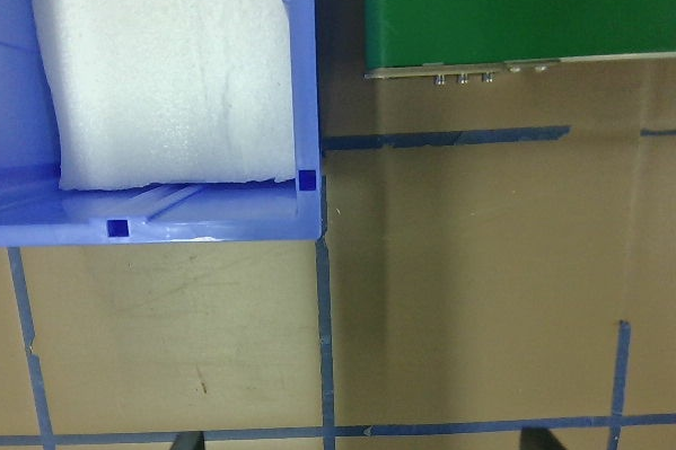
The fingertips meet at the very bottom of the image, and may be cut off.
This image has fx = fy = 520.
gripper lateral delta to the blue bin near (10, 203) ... left 197 millimeters
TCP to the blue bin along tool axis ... 160 millimeters
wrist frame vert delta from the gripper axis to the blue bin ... up 71 millimeters
